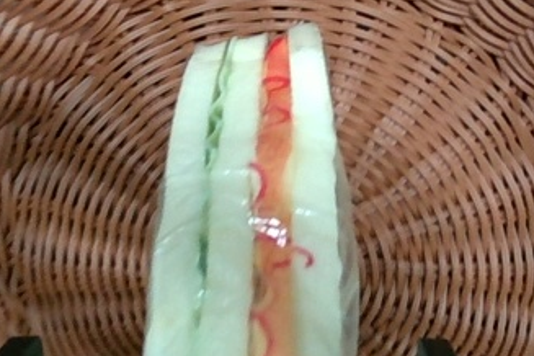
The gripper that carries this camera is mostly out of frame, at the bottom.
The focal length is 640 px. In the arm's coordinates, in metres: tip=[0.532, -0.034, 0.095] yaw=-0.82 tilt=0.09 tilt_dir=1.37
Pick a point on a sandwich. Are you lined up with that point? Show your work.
Sandwich: at (250, 301)
Going straight down, the gripper lands at: (235, 348)
Error right in the image ≈ 0.005 m
Error up in the image ≈ 0.014 m
Image right, in the arm's axes = (cos(yaw), sin(yaw)) = (cos(-0.82), sin(-0.82)) = (0.682, -0.731)
Image up, in the arm's axes = (-sin(yaw), cos(yaw)) = (0.731, 0.682)
Move = error right × image right + error up × image up = 0.005 × (0.682, -0.731) + 0.014 × (0.731, 0.682) = (0.014, 0.006) m
New position = tip + move = (0.532, -0.034) + (0.014, 0.006) = (0.546, -0.028) m
Distance to move = √(0.014² + 0.006²) = 0.015 m
Lined up (within 0.02 m)? 0.015 < 0.02, so yes
